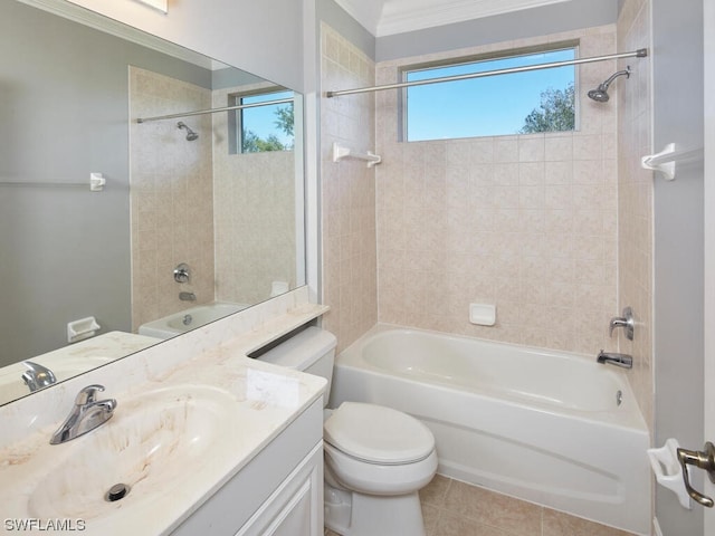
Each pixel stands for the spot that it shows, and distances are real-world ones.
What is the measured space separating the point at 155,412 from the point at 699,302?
1.51 metres

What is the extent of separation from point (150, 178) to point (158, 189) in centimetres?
5

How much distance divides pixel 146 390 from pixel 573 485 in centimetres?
182

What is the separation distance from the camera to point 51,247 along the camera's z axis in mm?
1030

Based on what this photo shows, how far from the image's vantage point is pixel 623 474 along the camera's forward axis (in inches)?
64.4

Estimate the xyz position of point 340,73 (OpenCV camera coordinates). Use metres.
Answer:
(-0.10, -1.13, 2.25)

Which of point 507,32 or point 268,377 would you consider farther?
point 507,32

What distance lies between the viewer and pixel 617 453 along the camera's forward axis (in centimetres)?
164

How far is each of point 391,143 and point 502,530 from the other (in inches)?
91.0

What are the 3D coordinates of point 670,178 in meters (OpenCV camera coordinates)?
(1.04, -0.30, 1.29)

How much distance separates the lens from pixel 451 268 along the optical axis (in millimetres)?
2670

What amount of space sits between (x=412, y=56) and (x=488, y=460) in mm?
2503

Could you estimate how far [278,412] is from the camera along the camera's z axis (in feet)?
3.32

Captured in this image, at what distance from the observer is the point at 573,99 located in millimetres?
2320

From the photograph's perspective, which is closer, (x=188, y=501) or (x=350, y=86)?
(x=188, y=501)

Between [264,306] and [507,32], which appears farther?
[507,32]

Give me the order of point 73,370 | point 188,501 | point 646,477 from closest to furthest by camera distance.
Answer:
point 188,501 < point 73,370 < point 646,477

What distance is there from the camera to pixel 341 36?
2248mm

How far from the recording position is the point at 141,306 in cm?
127

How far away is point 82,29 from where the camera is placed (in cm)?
107

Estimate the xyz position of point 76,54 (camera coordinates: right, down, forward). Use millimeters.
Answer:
(-769, -586, 1063)

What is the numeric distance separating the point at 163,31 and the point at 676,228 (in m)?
1.80

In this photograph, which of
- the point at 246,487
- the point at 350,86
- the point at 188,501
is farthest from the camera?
the point at 350,86
